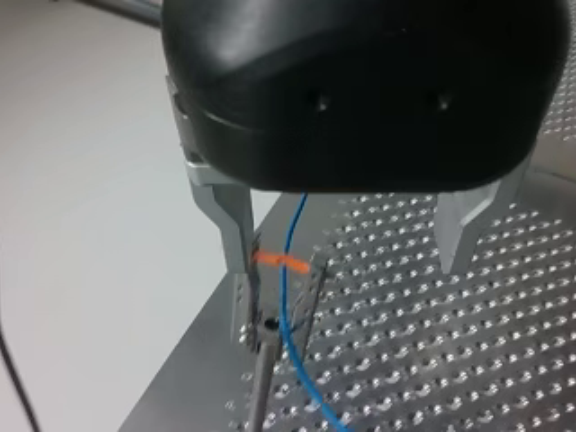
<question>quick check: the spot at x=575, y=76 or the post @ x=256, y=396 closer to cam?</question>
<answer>the post @ x=256, y=396</answer>
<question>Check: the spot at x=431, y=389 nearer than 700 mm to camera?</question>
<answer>yes</answer>
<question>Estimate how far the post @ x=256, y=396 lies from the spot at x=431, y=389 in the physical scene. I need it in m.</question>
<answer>0.139 m</answer>
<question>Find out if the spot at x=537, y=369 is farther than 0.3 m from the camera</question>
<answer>yes</answer>
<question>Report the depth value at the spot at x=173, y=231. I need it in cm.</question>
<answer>42.2 cm</answer>
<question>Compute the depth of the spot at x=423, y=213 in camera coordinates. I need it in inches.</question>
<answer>18.0 in</answer>
